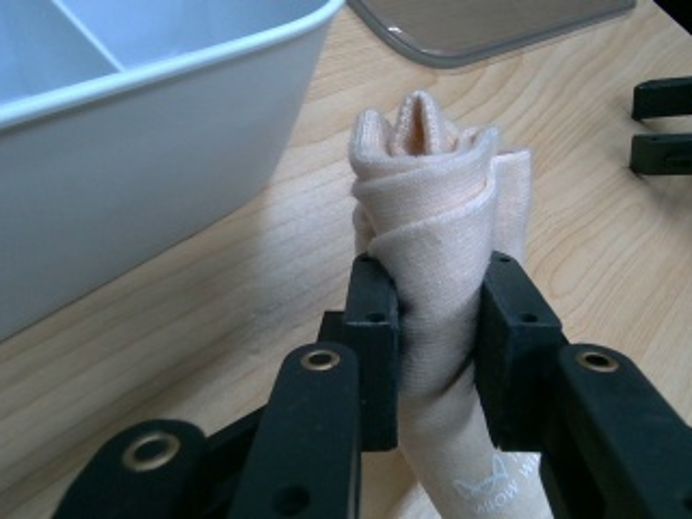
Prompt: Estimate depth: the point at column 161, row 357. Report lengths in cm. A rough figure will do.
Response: 14

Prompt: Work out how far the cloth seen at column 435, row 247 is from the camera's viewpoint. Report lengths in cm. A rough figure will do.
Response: 8

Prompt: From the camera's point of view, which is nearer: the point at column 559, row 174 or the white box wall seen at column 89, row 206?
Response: white box wall seen at column 89, row 206

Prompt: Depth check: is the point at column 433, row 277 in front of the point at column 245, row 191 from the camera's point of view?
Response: yep

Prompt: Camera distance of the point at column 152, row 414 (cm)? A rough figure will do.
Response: 13

